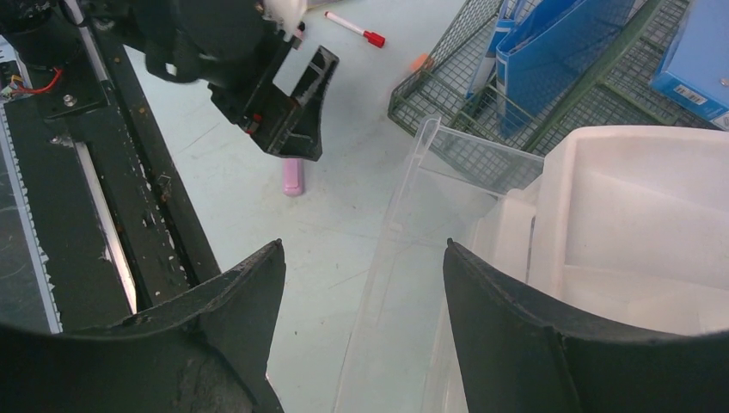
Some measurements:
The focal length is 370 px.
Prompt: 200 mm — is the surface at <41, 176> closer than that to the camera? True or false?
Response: False.

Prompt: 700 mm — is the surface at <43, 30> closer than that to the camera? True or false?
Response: True.

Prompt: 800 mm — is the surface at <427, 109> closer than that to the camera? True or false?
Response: True.

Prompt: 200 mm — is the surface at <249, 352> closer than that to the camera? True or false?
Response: True.

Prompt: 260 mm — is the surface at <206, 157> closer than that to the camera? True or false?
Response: False.

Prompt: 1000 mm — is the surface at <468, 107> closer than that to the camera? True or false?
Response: True.

